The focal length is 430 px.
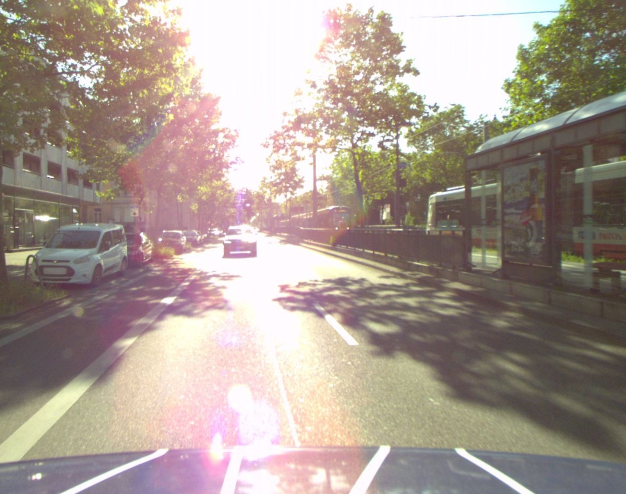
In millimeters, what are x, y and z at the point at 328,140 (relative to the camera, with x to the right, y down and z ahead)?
(615, -5559, 22747)

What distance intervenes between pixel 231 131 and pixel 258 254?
7.17 metres

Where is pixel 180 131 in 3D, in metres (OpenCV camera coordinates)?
(-7.00, -6.03, 21.55)

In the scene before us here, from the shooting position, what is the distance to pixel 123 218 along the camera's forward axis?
57417 mm

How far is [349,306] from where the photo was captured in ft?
29.9

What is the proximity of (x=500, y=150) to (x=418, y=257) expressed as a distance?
430 cm

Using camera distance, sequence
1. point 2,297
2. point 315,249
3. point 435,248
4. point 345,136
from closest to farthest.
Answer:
point 2,297 < point 435,248 < point 345,136 < point 315,249

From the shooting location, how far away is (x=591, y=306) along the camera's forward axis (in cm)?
695

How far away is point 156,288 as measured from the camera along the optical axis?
11.9 metres

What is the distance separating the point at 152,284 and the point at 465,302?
8.69m

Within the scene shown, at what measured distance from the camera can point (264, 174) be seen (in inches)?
2309

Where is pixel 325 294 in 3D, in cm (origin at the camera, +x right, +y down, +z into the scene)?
(19, 113, 1073)

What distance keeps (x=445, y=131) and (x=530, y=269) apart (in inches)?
1967

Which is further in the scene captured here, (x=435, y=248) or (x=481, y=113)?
(x=481, y=113)

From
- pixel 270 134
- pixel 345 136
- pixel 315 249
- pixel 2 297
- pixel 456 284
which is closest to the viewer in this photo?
pixel 2 297

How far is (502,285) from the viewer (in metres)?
9.45

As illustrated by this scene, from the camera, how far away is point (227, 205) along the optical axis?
60.3 metres

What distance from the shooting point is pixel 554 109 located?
81.3 feet

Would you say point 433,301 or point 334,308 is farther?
point 433,301

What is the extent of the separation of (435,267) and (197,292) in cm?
621

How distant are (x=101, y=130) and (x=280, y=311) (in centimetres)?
718

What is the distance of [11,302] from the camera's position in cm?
776

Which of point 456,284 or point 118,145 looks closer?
point 456,284
